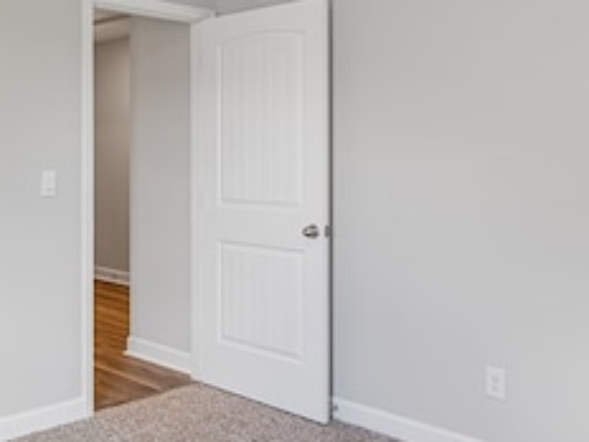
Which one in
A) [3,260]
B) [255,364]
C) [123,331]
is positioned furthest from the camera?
[123,331]

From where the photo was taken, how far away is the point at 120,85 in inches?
283

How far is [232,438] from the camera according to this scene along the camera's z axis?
11.2ft

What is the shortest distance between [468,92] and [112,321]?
3.19 meters

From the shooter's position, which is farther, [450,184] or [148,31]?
[148,31]

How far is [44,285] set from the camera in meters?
3.34

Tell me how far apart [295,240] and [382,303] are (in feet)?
1.53

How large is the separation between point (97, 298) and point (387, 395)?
3399mm

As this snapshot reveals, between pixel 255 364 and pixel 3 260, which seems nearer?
pixel 3 260

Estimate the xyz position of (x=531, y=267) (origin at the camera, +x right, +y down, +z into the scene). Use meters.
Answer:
(0.86, 0.17, 3.23)

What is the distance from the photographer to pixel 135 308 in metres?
4.61

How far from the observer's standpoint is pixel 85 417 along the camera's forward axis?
11.5 ft

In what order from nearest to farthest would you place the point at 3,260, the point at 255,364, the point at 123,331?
the point at 3,260 → the point at 255,364 → the point at 123,331

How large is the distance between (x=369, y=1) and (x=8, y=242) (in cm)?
194

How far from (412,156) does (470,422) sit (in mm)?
1105

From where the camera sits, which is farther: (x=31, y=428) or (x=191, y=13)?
(x=191, y=13)

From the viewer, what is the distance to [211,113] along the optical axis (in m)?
3.96

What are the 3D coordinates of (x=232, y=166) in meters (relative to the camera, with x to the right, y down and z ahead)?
(-0.32, -0.28, 3.91)

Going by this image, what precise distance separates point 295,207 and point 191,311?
3.25ft

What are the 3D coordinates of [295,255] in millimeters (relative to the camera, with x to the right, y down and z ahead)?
(-14, 157, 3718)

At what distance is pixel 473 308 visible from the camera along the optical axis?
133 inches

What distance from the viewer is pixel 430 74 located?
339cm

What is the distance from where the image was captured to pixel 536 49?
313 centimetres
